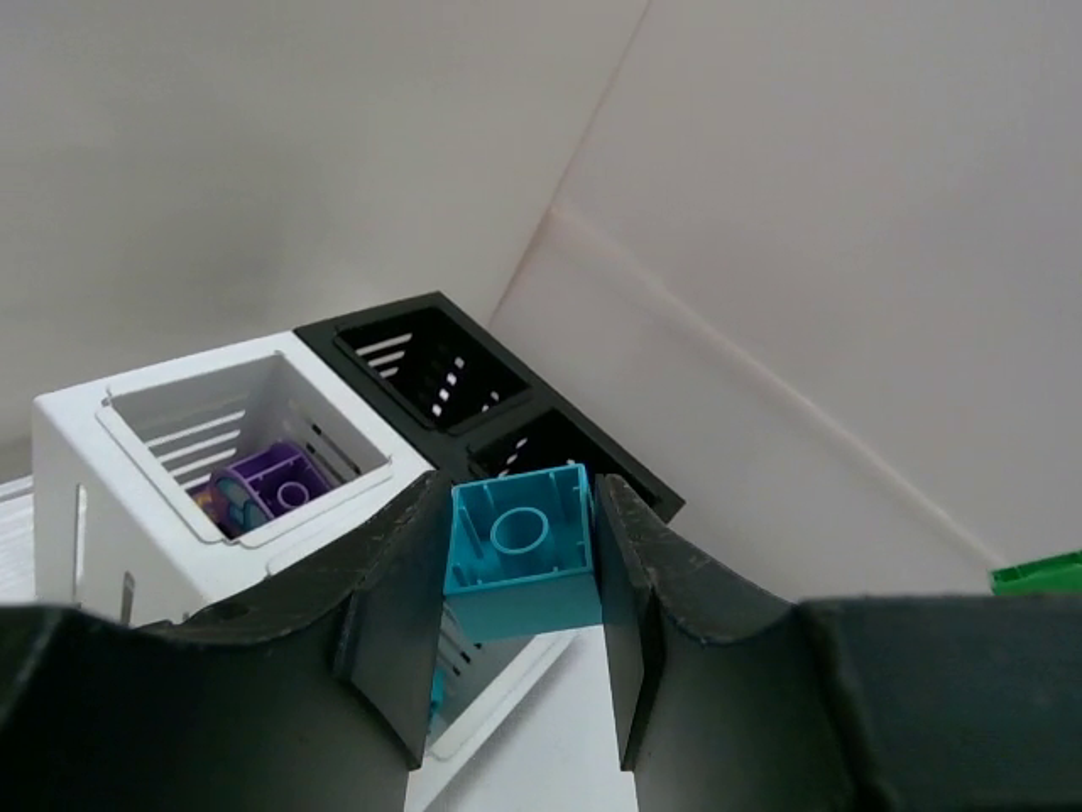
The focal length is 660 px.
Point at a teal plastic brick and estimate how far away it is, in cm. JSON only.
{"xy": [519, 562], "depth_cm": 14.1}
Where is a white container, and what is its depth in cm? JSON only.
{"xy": [125, 545], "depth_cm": 21.9}
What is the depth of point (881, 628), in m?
0.03
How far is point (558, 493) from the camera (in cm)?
15.4
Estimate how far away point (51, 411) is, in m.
0.22
